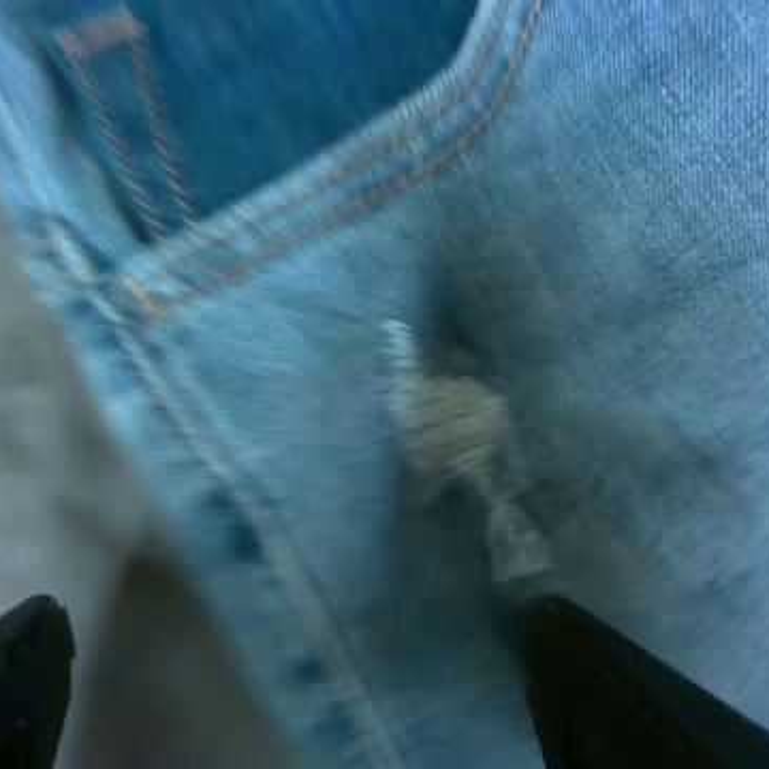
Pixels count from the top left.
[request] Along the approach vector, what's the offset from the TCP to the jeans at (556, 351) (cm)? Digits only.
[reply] 2.3
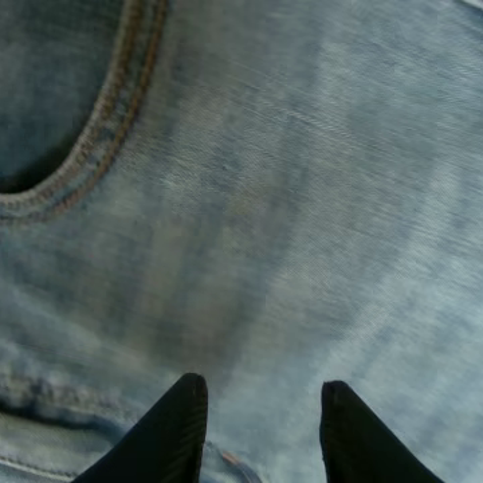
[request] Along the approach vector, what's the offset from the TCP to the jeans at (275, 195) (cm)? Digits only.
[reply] 6.4
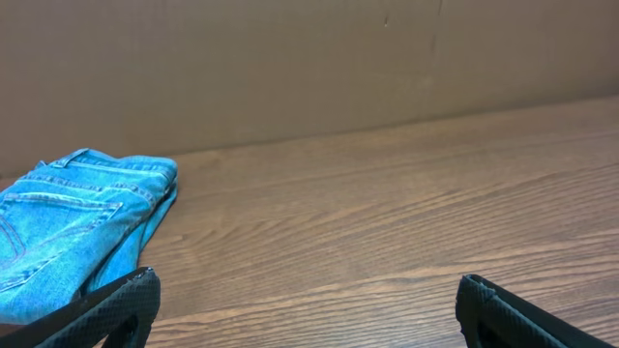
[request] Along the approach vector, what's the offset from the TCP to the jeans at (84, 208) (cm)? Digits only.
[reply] 23.1
